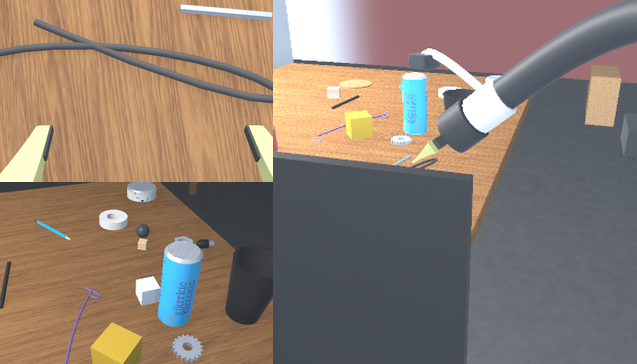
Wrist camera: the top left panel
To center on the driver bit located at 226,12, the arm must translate right.
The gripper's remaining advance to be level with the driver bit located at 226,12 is 8.7 centimetres.
